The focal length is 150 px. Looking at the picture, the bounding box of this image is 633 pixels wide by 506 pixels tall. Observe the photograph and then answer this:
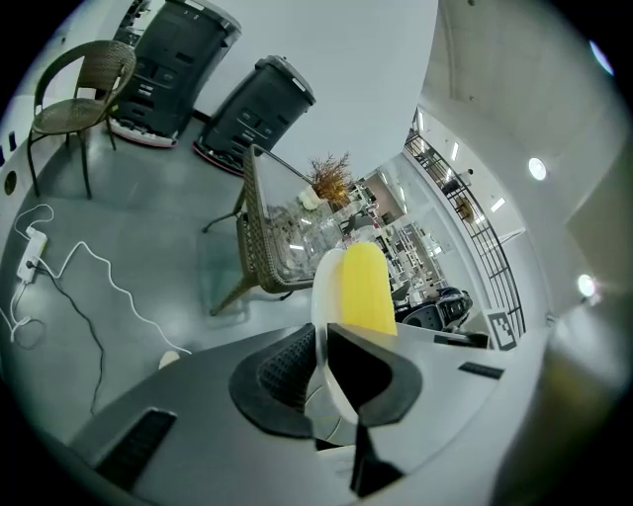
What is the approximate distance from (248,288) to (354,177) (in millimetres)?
3271

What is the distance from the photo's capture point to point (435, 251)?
4.131 m

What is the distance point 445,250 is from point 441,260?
15.53 inches

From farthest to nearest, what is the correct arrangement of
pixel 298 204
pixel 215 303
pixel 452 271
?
1. pixel 452 271
2. pixel 215 303
3. pixel 298 204

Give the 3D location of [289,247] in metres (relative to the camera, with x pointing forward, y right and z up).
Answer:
(0.458, -0.093, 0.016)

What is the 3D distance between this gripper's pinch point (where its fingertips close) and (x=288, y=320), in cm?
111.3

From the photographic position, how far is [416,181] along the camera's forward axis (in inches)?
160.18

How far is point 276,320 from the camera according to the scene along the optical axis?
3.294ft

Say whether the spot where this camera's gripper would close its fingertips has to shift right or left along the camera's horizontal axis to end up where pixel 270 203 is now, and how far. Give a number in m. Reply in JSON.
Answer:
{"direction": "left", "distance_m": 0.174}

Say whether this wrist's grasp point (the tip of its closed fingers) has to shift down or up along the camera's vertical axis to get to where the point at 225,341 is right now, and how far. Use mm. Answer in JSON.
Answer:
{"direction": "down", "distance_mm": 436}

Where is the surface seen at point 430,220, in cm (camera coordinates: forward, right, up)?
(406.4, 355.6, 101.6)

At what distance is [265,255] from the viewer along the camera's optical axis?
36.3 cm

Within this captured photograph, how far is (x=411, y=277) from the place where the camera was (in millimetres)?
4317

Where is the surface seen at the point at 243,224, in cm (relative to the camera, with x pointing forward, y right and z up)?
(72.9, -39.6, 14.7)

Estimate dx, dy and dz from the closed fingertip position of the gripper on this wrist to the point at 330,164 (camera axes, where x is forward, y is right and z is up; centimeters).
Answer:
(42.9, 3.8, 40.3)

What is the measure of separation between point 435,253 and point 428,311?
389.2 cm

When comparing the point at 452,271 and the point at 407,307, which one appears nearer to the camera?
the point at 407,307

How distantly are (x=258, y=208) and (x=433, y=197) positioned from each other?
5239 mm

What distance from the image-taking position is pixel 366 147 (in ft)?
7.765

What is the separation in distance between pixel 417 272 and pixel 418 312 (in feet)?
11.883

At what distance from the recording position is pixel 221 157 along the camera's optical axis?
41.83 inches

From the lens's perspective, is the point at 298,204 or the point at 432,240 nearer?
the point at 298,204

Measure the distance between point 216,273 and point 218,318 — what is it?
0.899ft

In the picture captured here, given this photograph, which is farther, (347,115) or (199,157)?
(347,115)

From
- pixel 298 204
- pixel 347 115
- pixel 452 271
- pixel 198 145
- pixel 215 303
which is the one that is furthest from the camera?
pixel 452 271

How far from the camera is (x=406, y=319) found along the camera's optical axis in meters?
1.372

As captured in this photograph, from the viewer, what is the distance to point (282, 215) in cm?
50.7
